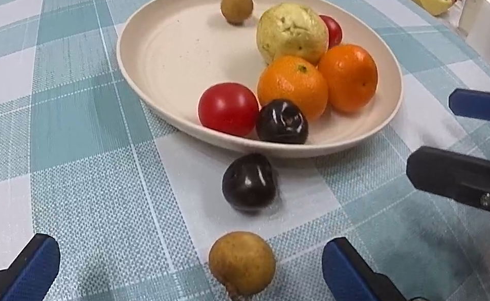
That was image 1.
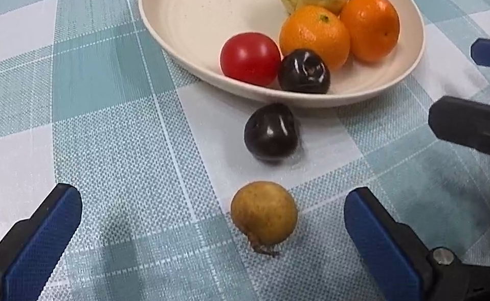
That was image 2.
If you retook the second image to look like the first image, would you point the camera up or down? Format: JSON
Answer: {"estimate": "up"}
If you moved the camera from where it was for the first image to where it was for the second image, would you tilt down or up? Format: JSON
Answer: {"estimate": "down"}
